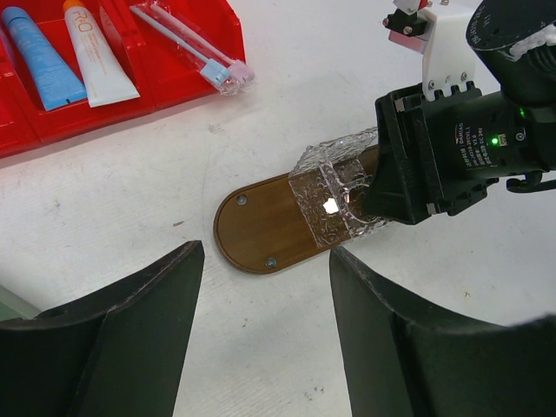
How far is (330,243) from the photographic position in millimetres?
387

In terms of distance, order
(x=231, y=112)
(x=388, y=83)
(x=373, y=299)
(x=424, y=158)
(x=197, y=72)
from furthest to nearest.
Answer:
(x=388, y=83)
(x=231, y=112)
(x=197, y=72)
(x=424, y=158)
(x=373, y=299)

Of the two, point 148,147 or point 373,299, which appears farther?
point 148,147

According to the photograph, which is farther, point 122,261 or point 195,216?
point 195,216

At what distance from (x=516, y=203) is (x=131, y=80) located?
1.832 feet

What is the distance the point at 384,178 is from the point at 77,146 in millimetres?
328

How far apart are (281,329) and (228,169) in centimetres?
19.4

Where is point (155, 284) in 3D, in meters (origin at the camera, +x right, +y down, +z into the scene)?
(-0.034, 0.020, 0.096)

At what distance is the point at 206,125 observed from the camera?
425 mm

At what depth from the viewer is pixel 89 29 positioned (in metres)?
0.381

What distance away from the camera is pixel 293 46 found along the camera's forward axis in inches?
19.72

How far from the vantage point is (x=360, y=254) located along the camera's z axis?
422mm

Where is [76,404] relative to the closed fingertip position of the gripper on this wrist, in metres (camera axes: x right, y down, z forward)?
(-0.033, 0.019, -0.086)

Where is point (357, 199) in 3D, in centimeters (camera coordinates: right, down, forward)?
(7.6, -1.2, 32.0)

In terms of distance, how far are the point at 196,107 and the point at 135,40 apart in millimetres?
104

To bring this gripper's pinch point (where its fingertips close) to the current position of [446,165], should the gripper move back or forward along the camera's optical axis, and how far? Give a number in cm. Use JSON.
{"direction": "forward", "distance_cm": 9.2}

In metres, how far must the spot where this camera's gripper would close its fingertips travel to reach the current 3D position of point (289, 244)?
0.227

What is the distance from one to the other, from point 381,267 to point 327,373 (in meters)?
0.141

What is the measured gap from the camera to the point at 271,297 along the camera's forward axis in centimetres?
37.9

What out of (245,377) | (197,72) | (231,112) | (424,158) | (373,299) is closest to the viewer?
(373,299)

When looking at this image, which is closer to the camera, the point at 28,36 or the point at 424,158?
the point at 424,158

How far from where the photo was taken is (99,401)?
70 millimetres

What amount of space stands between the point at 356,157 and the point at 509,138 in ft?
0.502

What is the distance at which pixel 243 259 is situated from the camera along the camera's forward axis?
1.171 ft

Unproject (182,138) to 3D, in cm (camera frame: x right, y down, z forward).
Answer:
(-11.3, -8.9, 41.2)

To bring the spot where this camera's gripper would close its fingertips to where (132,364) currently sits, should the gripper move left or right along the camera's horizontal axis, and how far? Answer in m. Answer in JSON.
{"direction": "left", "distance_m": 0.029}

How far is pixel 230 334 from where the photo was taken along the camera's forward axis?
14.03 inches
